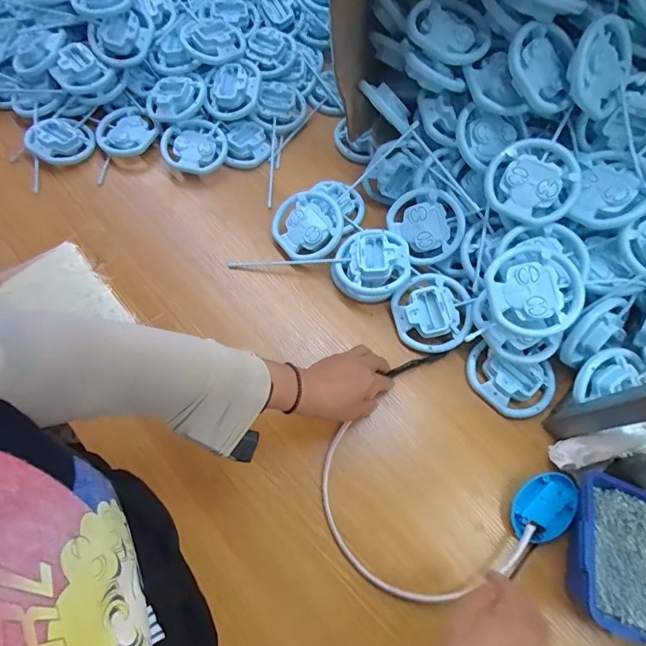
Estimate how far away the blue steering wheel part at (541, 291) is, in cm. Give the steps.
Edge pixels: (484, 291), (585, 291)
Actual size ≈ 11.5 cm
Size in the image = 585 − 484 = 101 px
Focal length ≈ 420 px
Distance from the camera = focal length × actual size / size in the image = 420 × 11.5 / 101 = 47.8 cm
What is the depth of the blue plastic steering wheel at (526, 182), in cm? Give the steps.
Edge pixels: (484, 182), (581, 182)
Actual size ≈ 11.7 cm
Size in the image = 581 − 484 = 97 px
Distance from the camera = focal length × actual size / size in the image = 420 × 11.7 / 97 = 50.7 cm
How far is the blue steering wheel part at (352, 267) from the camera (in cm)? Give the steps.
Edge pixels: (228, 266), (411, 266)
Actual size ≈ 25.9 cm
Size in the image = 411 − 228 = 183 px
Distance from the camera = focal length × actual size / size in the image = 420 × 25.9 / 183 = 59.4 cm
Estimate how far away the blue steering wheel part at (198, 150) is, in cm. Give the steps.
Edge pixels: (159, 146), (228, 146)
Actual size ≈ 11.1 cm
Size in the image = 228 − 159 = 69 px
Distance from the camera = focal length × actual size / size in the image = 420 × 11.1 / 69 = 67.6 cm
